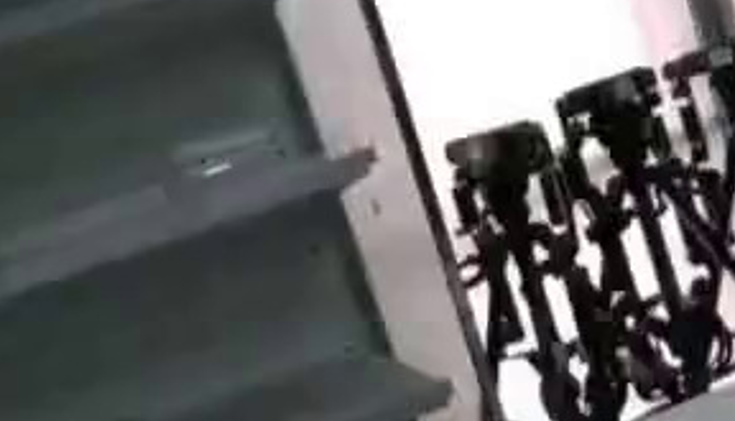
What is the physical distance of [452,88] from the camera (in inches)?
74.24

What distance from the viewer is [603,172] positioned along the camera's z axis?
160.8 centimetres

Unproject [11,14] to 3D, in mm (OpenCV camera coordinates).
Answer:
(-494, -272, 1121)

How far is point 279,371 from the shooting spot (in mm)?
1544

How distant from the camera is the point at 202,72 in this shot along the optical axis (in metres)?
1.57

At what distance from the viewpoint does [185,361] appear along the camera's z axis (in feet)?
4.91

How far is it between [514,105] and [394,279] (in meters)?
0.56

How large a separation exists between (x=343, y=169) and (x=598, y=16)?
1.04m

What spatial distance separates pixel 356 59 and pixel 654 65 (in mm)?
1112

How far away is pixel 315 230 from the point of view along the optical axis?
1.58 metres

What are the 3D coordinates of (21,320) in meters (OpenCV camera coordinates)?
(-0.609, 0.193, 1.416)

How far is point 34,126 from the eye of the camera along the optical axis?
4.832 feet

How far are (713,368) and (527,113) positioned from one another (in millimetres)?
671

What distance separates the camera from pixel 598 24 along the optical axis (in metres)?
2.04

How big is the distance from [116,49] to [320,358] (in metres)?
0.67

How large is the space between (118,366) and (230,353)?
0.668ft

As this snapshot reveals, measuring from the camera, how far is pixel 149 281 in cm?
148.5

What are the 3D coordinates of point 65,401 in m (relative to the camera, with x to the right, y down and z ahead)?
(-0.537, 0.339, 1.430)
